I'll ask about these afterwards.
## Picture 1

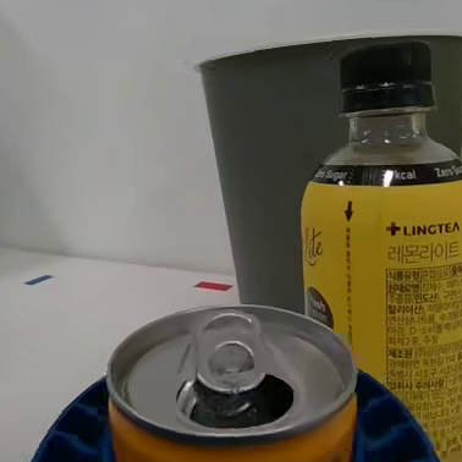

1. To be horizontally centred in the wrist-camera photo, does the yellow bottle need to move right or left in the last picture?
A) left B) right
A)
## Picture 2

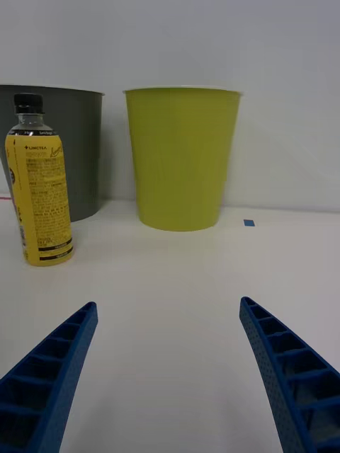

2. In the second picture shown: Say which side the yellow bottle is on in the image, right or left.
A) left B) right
A)
